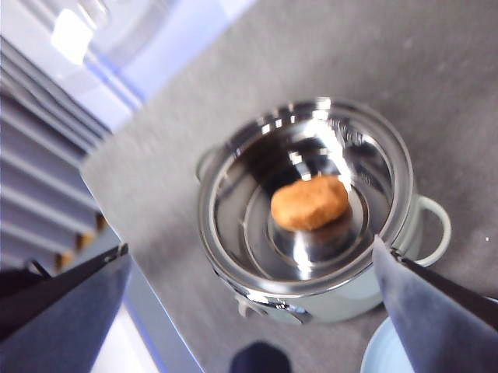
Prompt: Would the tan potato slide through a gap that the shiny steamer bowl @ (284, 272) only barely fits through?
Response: yes

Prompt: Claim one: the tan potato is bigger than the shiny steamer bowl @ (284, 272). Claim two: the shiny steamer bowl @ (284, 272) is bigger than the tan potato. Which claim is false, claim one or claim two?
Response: claim one

